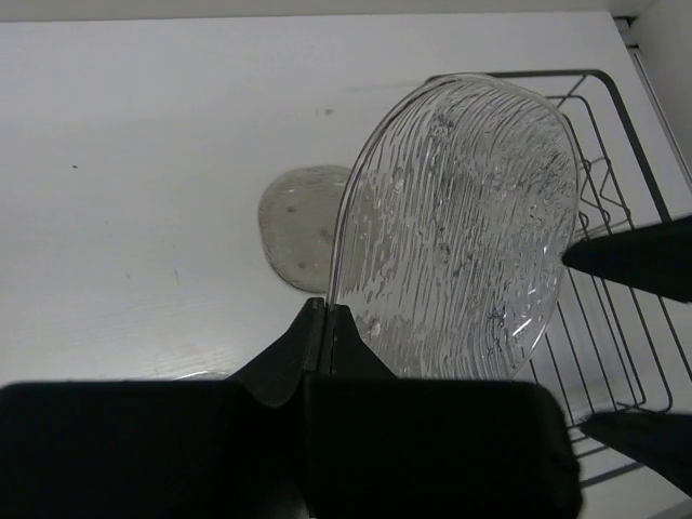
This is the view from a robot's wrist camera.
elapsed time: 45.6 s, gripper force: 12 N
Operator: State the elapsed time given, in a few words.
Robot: 45.6 s
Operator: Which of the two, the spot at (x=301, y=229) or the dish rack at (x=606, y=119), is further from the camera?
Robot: dish rack
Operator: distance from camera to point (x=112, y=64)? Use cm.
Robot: 47.2
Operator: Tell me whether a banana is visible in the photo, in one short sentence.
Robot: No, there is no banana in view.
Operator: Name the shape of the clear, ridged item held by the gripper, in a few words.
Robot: Round, seen at an angle
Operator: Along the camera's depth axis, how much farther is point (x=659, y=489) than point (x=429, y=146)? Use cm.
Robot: 33.6
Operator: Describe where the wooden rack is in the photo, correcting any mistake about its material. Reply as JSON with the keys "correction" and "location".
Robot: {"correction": "The rack is made of wire, not wood.", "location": "right side of the photo"}
